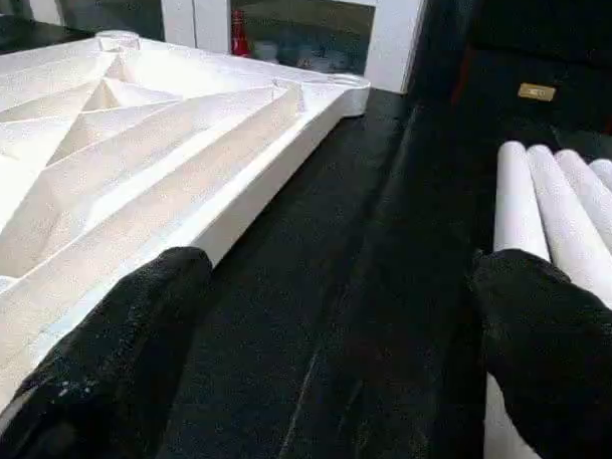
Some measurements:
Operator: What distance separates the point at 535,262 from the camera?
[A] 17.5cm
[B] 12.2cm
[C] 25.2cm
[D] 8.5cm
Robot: [D] 8.5cm
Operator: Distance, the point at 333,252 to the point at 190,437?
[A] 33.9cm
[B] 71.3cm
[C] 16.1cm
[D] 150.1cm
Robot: [C] 16.1cm
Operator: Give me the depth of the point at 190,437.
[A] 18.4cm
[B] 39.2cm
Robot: [A] 18.4cm
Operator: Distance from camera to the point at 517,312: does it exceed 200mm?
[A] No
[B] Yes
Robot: [A] No
